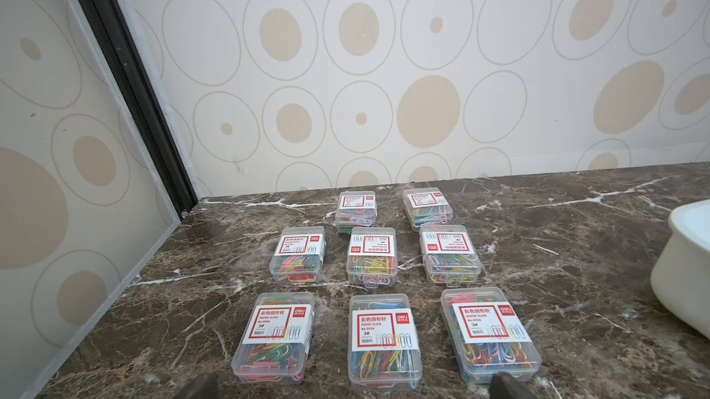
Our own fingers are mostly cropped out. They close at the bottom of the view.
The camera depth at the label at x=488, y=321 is 20.7 cm.
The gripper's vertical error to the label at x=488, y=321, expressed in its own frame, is 6.1 cm down.
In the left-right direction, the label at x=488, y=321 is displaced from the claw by 10.4 cm right.
